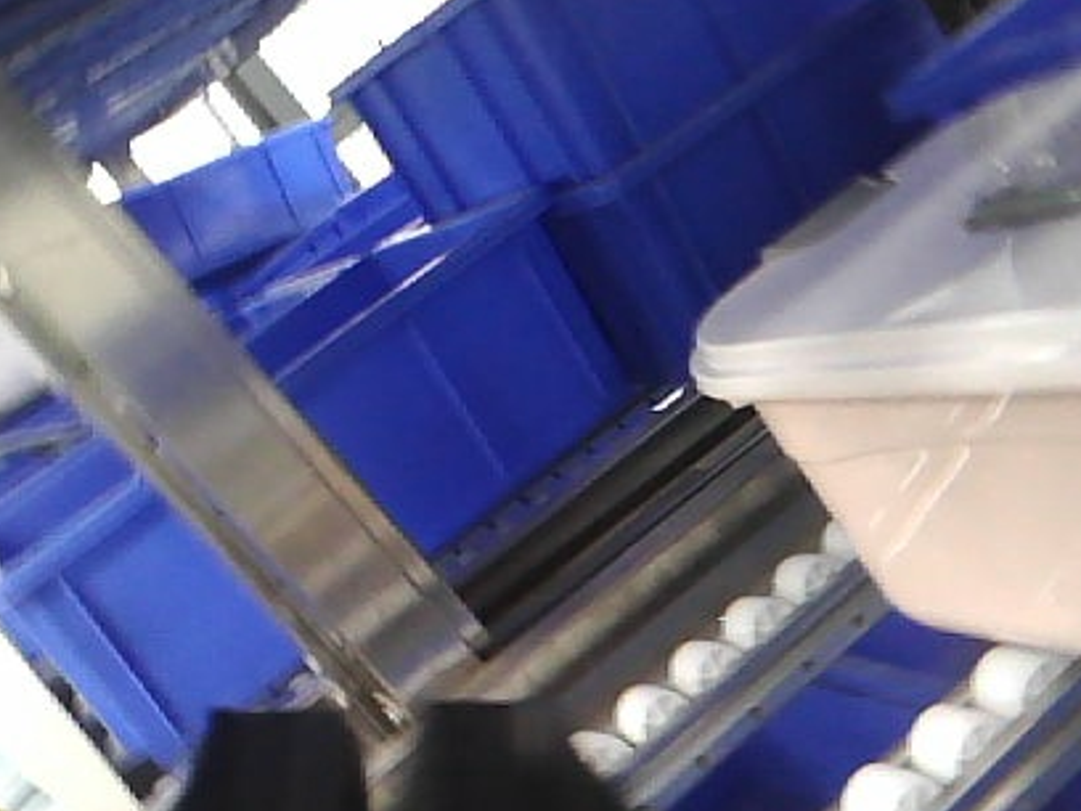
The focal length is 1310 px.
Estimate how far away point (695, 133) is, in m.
0.831
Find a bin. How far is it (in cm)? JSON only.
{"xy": [1024, 454], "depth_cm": 38.3}
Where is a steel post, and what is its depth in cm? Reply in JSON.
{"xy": [125, 351], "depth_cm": 59.3}
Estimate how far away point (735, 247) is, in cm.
83.6
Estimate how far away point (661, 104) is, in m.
0.831
